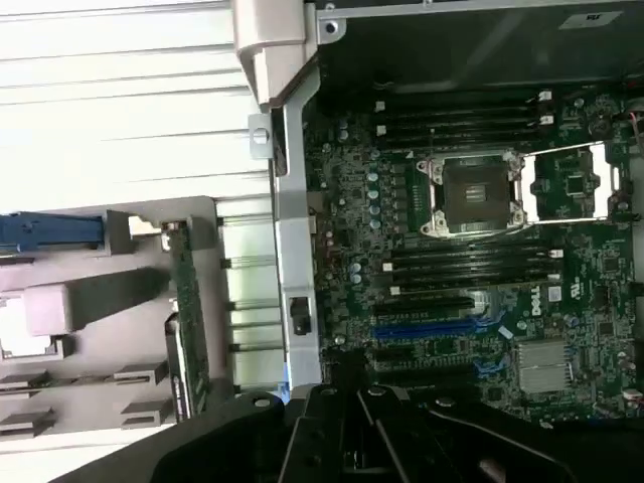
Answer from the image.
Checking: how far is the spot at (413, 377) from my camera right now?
Approx. 14.1in
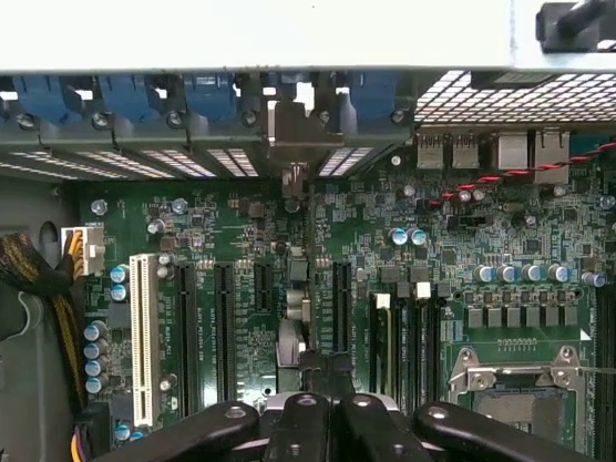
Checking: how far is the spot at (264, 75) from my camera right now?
Approx. 4.6in
